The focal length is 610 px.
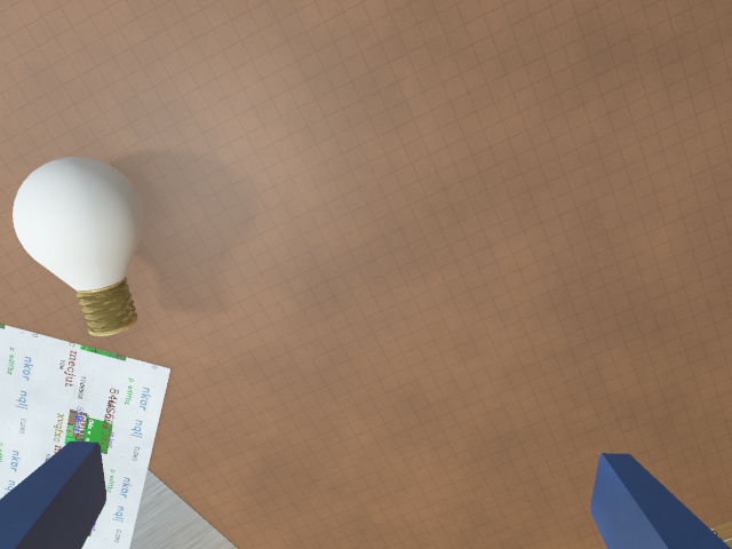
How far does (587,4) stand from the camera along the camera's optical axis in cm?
29.5

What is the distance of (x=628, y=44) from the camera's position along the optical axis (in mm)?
302

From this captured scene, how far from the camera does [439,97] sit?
31.1 centimetres

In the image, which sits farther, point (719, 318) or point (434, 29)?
point (719, 318)

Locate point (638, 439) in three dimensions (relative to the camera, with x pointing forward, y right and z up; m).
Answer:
(0.388, 0.173, -0.105)

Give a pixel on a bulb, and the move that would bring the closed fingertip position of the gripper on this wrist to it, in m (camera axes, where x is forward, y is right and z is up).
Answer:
(84, 235), offset (0.143, -0.125, 0.062)

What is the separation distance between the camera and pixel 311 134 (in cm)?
31.7

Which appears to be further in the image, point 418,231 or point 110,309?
point 418,231

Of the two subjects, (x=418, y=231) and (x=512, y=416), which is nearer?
(x=418, y=231)

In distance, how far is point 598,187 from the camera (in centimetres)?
32.8

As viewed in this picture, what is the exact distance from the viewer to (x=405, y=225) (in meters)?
0.335

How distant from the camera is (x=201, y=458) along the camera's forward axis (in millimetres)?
391

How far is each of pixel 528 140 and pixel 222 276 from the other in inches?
7.18

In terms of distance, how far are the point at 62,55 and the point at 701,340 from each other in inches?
15.08

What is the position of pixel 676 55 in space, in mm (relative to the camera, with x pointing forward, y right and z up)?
(304, 154, 109)

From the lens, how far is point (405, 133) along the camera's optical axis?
1.040ft

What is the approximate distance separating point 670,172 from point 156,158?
0.893 feet

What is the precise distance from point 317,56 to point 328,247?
0.328 feet
